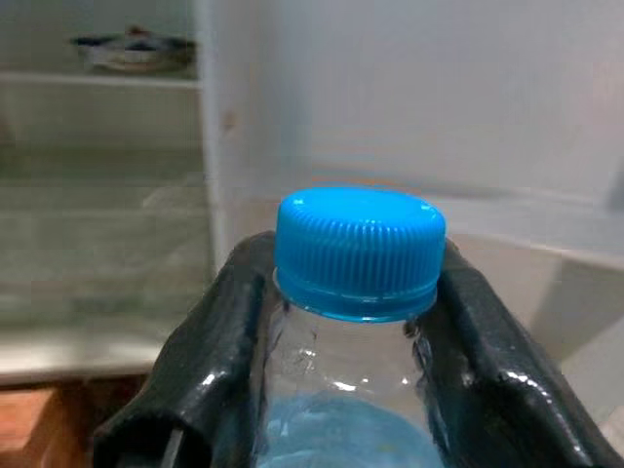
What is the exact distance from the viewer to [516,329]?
0.061 meters

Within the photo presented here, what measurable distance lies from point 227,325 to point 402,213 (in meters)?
0.034

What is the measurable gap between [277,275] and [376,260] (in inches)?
0.78

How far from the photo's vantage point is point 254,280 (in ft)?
0.229

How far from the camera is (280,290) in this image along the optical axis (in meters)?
0.071

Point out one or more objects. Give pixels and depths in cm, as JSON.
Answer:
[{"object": "blue cap", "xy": [360, 250], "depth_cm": 6.1}]

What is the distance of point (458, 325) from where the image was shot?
0.064 metres

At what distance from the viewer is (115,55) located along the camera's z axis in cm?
44.2

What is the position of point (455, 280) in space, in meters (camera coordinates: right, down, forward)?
(0.026, 0.009, 0.072)

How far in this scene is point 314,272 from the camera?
65mm

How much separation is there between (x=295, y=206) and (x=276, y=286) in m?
0.015

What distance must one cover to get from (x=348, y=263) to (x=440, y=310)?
0.021 metres

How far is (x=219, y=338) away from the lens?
58 millimetres

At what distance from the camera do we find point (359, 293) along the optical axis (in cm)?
6.3

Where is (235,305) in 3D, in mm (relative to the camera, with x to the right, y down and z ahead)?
(-12, 12, 63)
